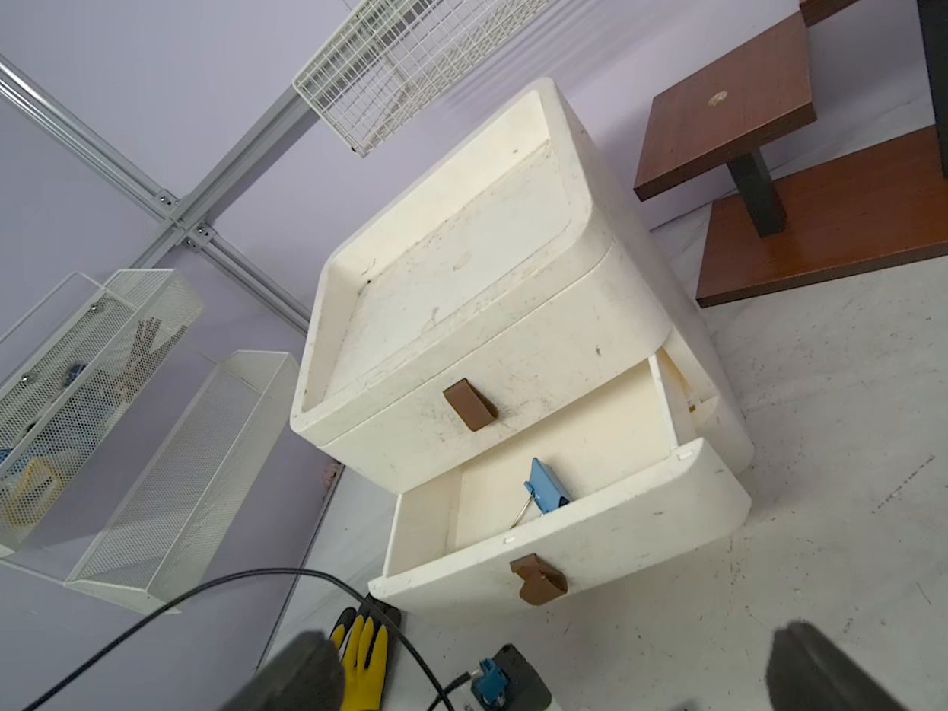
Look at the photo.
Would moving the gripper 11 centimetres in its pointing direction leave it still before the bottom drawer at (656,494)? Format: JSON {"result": true}
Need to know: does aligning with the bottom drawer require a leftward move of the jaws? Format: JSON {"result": false}
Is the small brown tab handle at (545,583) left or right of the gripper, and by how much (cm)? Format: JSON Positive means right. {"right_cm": -0.5}
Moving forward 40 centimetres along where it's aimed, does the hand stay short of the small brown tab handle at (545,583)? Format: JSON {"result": false}
